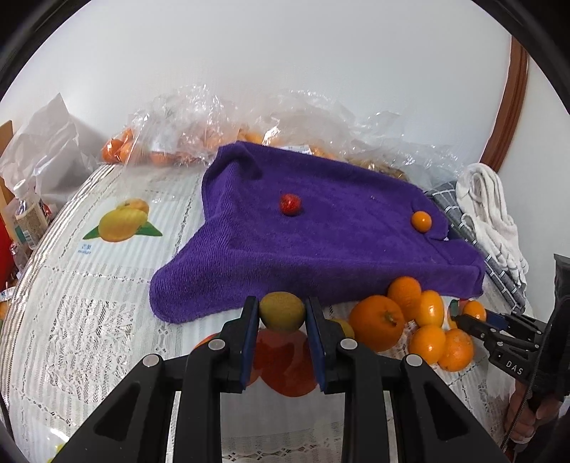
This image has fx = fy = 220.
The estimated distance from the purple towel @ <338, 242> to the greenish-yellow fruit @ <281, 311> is 13 cm.
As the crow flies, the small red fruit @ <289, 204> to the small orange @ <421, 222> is 20 cm.
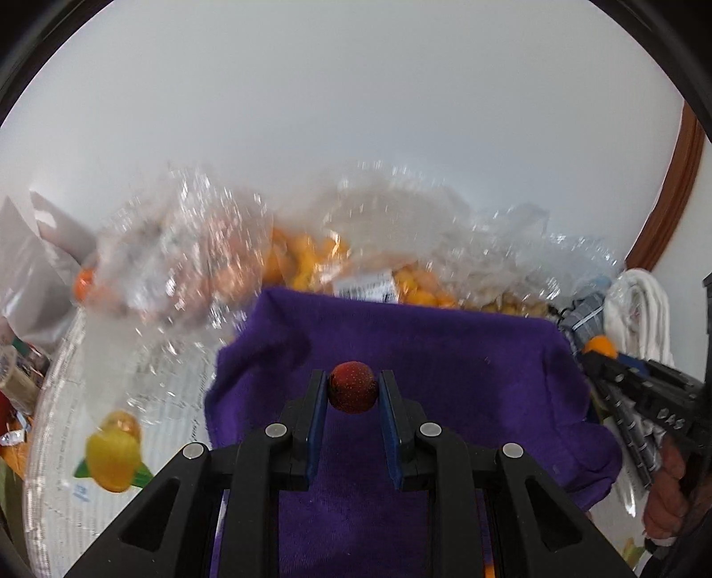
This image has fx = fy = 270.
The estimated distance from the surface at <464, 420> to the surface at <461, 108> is 31 cm.
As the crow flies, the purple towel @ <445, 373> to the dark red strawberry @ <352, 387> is 15 cm.
